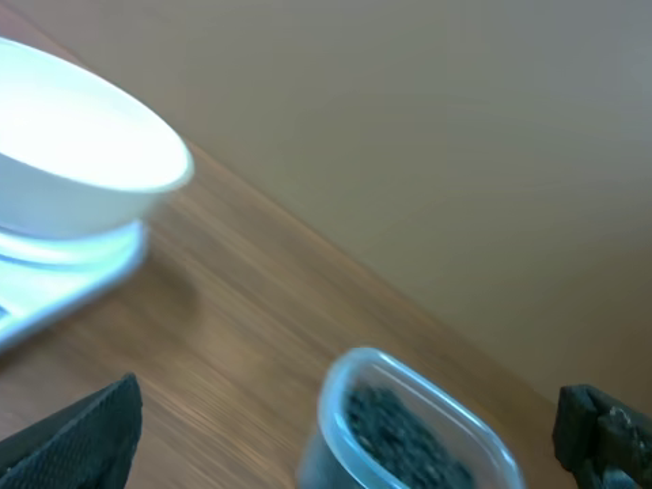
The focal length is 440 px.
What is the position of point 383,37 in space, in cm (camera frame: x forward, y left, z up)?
(53.7, -7.2, 25.6)

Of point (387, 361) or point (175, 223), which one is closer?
point (387, 361)

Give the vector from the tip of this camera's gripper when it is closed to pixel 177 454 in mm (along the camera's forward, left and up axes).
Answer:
(177, 96, -92)

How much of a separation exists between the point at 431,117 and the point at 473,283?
0.24 meters

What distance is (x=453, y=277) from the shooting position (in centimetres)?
61.4

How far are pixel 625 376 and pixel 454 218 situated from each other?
33.9 cm

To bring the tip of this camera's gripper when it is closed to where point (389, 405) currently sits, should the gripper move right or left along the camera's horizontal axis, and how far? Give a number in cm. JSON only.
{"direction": "right", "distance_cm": 4.1}

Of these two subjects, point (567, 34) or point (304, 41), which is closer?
point (567, 34)

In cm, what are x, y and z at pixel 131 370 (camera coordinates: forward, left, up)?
(30.0, 12.8, -8.3)

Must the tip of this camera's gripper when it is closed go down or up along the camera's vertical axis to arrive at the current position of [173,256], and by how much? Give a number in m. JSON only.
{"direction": "up", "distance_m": 0.024}

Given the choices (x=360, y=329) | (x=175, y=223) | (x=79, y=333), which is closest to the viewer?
(x=79, y=333)

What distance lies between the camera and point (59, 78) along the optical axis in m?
0.35

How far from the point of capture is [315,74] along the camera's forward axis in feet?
1.88

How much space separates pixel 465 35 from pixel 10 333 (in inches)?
20.59

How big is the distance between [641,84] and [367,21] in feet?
1.09

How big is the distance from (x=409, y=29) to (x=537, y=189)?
0.841 ft

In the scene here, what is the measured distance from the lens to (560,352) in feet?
2.00

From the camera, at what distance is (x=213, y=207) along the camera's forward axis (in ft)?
1.75

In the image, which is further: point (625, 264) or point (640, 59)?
point (625, 264)

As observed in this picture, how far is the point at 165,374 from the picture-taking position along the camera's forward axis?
31.1 centimetres

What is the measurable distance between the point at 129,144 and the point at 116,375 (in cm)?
18.8

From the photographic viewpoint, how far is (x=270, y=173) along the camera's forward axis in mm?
633

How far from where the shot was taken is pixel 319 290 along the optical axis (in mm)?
518

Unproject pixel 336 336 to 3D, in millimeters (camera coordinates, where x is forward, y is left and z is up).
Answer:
(462, -11, -96)

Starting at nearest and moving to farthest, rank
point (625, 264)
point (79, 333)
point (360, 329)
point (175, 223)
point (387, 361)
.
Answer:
point (79, 333)
point (387, 361)
point (175, 223)
point (360, 329)
point (625, 264)

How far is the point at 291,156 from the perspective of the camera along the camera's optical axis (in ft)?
2.03

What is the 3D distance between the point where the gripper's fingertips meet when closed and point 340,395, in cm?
19.4
